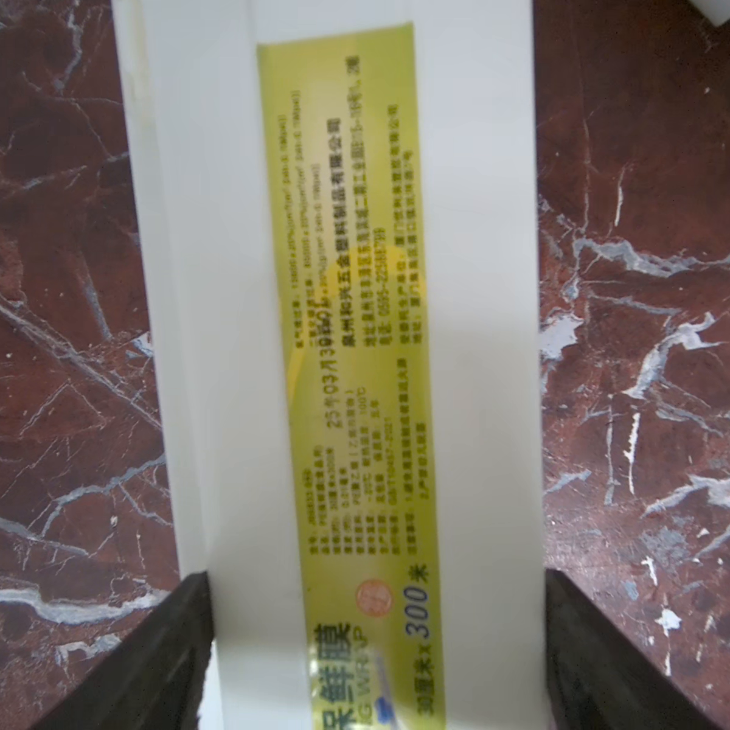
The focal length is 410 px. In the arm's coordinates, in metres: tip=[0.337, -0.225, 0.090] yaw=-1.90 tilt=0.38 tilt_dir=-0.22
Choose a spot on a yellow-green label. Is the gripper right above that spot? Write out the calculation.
Yellow-green label: at (336, 84)
Going straight down, the gripper lands at: (373, 594)
Offset right in the picture ≈ -0.007 m
Offset up in the picture ≈ 0.100 m
Picture right, in the arm's axes = (cos(yaw), sin(yaw)) = (cos(-1.90), sin(-1.90)) = (-0.323, -0.946)
Picture up, in the arm's axes = (-sin(yaw), cos(yaw)) = (0.946, -0.323)
Move = offset right × picture right + offset up × picture up = -0.007 × (-0.323, -0.946) + 0.100 × (0.946, -0.323) = (0.097, -0.026) m
Goal = tip + move = (0.337, -0.225) + (0.097, -0.026) = (0.434, -0.251) m
Distance to move = √(0.097² + (-0.026)²) = 0.100 m
Lined up (within 0.02 m)? 0.100 ≥ 0.02, so no
